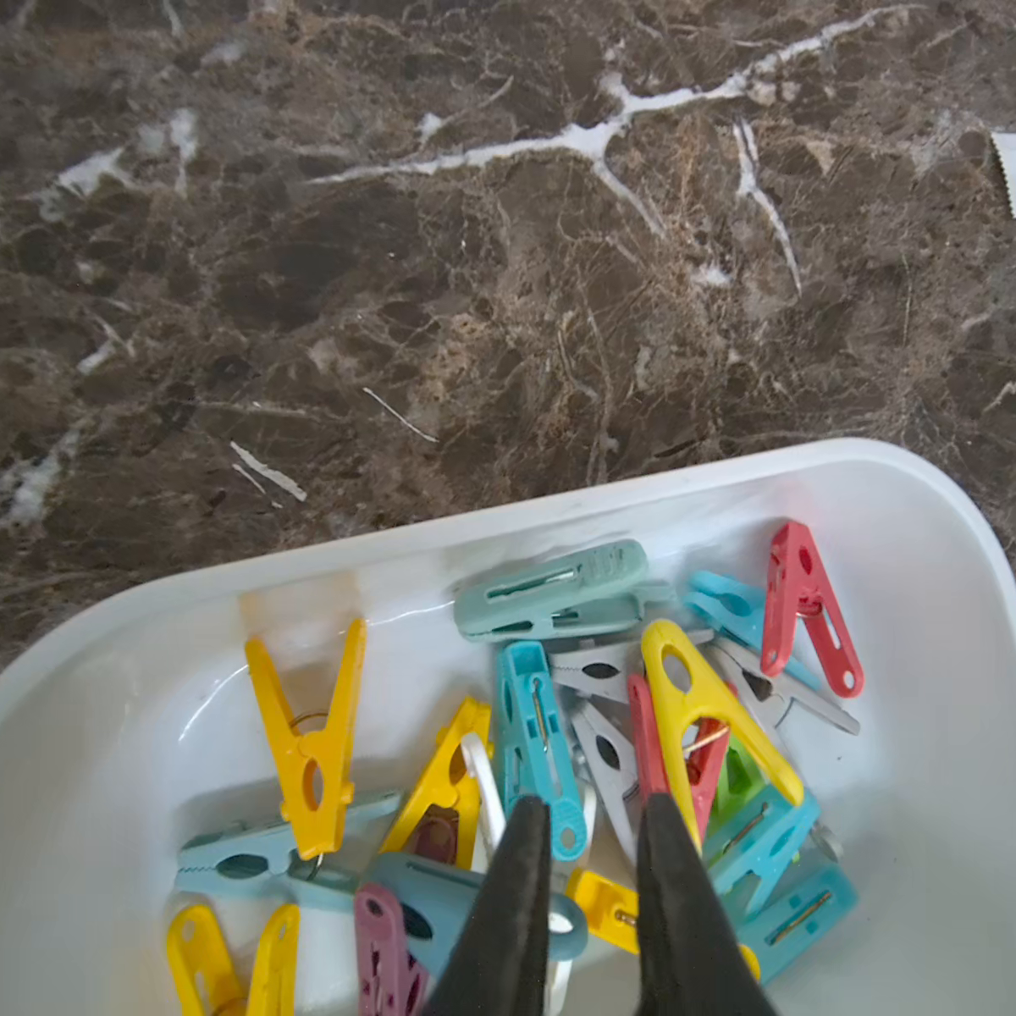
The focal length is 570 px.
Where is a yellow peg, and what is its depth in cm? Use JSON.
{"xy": [309, 756], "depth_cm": 14.8}
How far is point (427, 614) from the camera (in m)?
0.175
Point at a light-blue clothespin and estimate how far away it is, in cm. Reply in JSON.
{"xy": [535, 749], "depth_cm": 16.0}
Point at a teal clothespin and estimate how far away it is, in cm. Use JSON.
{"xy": [755, 844], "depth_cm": 17.0}
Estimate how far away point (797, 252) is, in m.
0.233
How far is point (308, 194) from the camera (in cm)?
18.7
